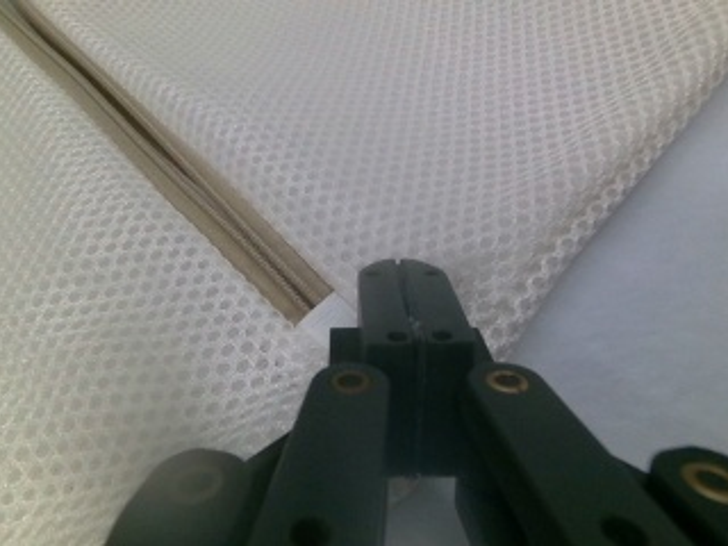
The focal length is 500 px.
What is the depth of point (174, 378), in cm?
9.1
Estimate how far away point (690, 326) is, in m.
0.11
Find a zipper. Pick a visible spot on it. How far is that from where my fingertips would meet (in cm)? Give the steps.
Where the fingertips would meet: at (393, 301), depth: about 11.2 cm
Zipper: at (214, 210), depth: about 11.5 cm
Ahead = object depth - fingertip depth = 11.5 - 11.2 = 0.3 cm
Right of the fingertips: about -4.1 cm
Down from the fingertips: about -2.1 cm
Distance = sqrt(ahead^2 + right^2 + down^2) = sqrt(0.3^2 + (-4.1)^2 + (-2.1)^2) = 4.6 cm
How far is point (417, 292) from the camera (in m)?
0.08
